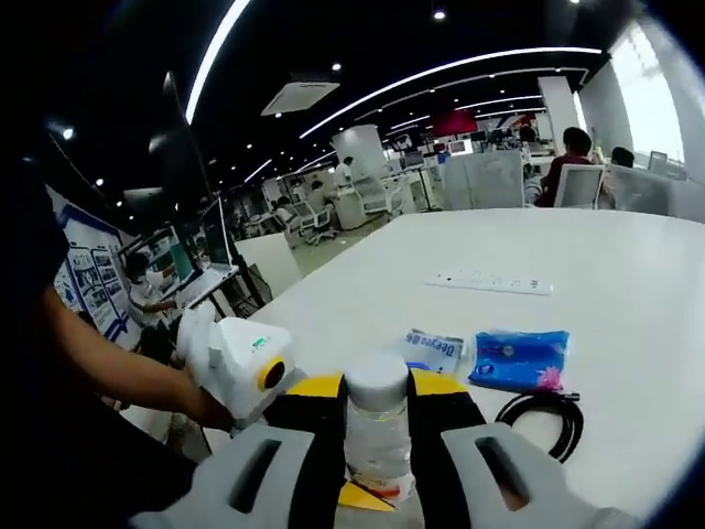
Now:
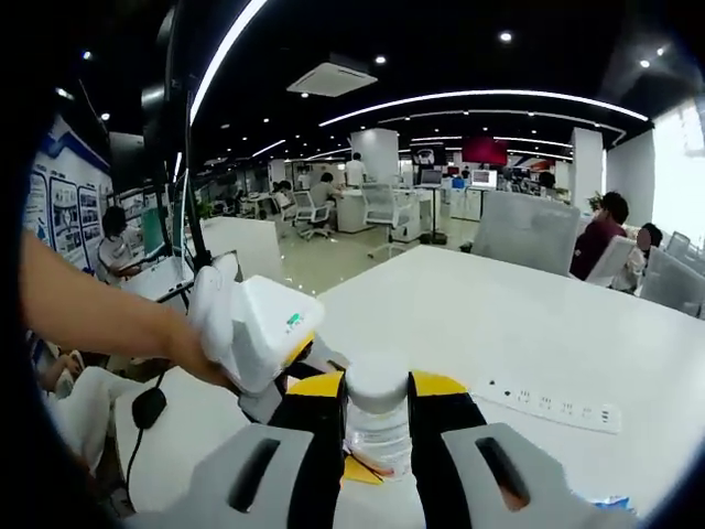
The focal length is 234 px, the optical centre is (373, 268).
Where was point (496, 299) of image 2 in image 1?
[454, 233]
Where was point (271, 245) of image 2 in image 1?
[286, 254]
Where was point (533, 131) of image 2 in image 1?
[502, 91]
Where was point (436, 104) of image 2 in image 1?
[402, 90]
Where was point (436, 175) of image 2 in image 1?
[417, 156]
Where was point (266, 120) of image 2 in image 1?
[249, 146]
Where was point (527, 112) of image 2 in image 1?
[488, 75]
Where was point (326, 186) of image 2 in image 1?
[321, 192]
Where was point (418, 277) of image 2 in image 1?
[397, 235]
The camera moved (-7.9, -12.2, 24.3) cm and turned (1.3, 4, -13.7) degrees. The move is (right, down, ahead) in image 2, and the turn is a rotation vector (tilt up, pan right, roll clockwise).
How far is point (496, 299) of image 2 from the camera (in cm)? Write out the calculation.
Match in image 1: (454, 233)
Lens distortion: too large to triangulate
Depth by eye ≈ 56.2 cm
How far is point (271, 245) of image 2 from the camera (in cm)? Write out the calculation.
Match in image 1: (286, 254)
Lens distortion: too large to triangulate
Depth by eye ≈ 191.8 cm
